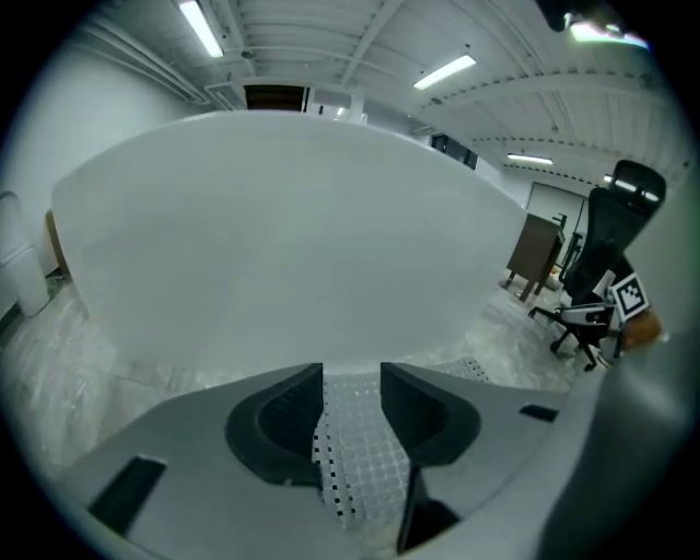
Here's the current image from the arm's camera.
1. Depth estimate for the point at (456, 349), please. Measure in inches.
23.1 in
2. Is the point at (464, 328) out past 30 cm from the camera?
yes
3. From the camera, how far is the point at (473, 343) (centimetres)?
61.6 cm
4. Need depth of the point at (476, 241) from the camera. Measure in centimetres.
41.4 cm
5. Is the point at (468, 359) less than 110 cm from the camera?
yes
